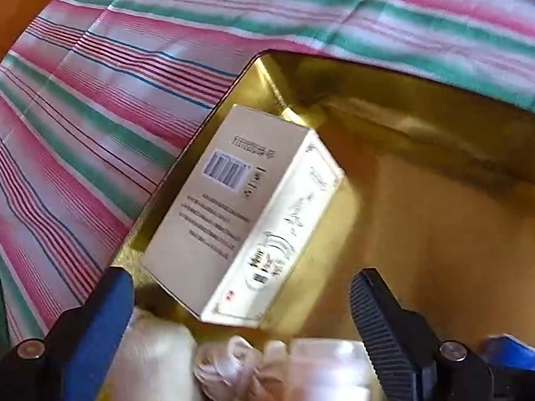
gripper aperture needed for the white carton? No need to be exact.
Approximately 70 mm.
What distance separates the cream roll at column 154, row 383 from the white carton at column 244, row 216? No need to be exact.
Approximately 94 mm.
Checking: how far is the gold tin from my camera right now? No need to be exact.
Approximately 142 mm.
